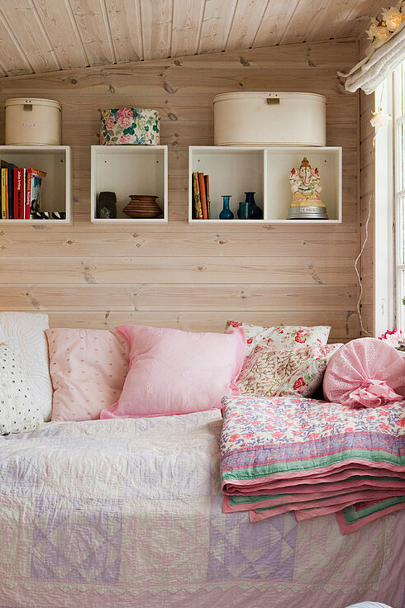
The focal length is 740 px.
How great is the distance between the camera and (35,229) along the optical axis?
3.53 m

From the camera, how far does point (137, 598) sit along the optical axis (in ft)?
7.01

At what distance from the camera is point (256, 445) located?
220 centimetres

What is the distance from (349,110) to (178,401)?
164cm

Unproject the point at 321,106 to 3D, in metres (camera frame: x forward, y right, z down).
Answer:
(3.36, 0.53, -0.89)

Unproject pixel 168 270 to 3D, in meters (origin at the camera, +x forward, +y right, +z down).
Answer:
(3.55, -0.16, -0.16)

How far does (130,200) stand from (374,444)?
1.78 metres

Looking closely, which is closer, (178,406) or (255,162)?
(178,406)

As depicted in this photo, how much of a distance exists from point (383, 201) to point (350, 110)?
22.7 inches

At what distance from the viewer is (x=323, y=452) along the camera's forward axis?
85.2 inches

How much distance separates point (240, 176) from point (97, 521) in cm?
194

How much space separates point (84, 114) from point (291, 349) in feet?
4.94

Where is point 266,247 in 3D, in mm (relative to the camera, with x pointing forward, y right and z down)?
(3548, 304, -269)

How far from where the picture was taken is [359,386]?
2.62 metres

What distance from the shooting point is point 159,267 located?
355cm

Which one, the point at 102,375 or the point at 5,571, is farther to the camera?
the point at 102,375

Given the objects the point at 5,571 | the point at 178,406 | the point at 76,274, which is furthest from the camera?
the point at 76,274

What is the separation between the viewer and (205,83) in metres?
3.54

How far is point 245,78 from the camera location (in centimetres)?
353

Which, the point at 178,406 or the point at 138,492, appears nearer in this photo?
the point at 138,492

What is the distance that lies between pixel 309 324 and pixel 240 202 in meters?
0.66

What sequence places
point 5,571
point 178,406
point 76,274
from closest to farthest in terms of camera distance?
1. point 5,571
2. point 178,406
3. point 76,274

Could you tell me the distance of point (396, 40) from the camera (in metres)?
2.60
